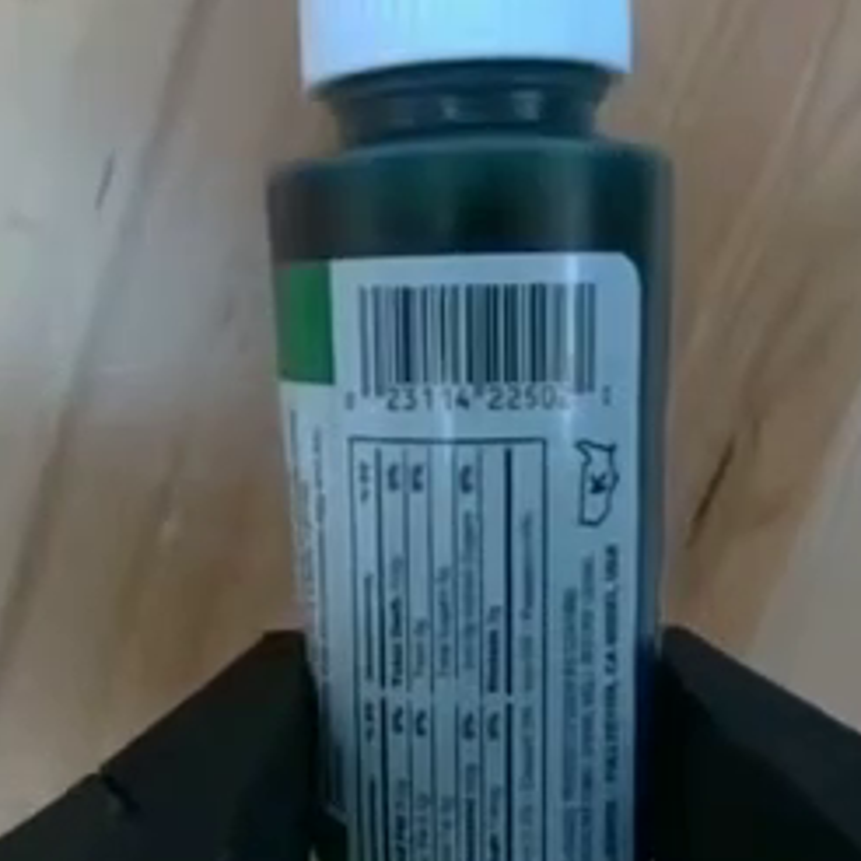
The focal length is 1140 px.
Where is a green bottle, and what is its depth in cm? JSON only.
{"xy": [470, 236], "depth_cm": 8.1}
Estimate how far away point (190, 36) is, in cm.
11.1
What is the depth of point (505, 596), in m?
0.09
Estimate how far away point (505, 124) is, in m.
0.08
